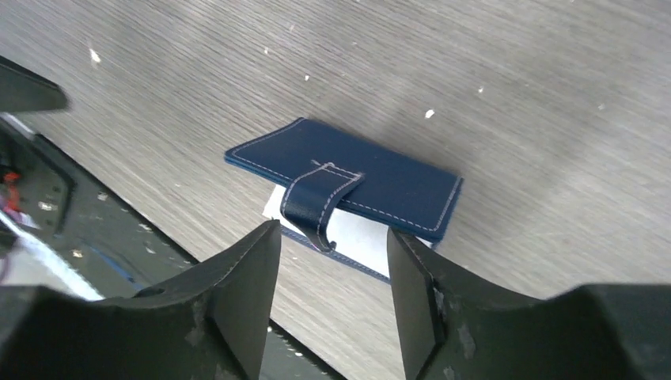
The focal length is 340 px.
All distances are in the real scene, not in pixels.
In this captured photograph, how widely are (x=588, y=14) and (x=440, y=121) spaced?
0.270 ft

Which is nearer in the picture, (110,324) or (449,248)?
(110,324)

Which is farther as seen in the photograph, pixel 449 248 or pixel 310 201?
pixel 449 248

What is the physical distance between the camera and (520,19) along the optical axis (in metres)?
0.171

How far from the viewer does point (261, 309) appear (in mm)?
118

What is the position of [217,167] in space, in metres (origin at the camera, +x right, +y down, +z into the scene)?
(-0.090, -0.018, 0.257)

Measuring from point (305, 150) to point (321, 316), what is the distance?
132 millimetres

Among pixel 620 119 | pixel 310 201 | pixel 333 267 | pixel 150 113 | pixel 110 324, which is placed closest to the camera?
pixel 110 324

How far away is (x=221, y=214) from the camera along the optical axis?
0.264m

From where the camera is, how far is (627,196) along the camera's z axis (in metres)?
0.169

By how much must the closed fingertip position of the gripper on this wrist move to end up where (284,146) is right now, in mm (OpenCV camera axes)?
(-25, -41, 32)

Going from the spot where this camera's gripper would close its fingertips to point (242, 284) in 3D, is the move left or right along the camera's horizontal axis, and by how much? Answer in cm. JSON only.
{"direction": "left", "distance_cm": 2.3}

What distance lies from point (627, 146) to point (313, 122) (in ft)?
0.540

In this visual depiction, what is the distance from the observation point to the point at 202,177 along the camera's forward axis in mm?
264

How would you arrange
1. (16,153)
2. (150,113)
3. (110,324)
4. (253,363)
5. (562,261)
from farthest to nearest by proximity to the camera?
(16,153), (150,113), (562,261), (253,363), (110,324)

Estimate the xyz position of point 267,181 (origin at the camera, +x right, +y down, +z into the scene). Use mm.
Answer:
(-49, -7, 243)

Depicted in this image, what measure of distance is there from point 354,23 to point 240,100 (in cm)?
9.4

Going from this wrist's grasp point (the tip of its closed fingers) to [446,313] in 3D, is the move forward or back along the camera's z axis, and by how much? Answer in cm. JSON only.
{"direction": "back", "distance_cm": 8.0}

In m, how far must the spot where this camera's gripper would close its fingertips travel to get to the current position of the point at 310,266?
0.102

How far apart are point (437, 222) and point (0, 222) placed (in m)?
0.477

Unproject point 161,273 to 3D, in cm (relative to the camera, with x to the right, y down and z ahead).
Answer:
(-15.6, 7.3, 30.1)

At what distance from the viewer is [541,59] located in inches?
6.73

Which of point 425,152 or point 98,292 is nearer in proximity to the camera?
point 425,152

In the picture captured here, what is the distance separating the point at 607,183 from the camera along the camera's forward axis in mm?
171

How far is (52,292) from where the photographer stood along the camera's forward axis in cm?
3.7

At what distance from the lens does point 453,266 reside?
0.312 feet

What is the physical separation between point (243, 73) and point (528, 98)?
0.577 ft
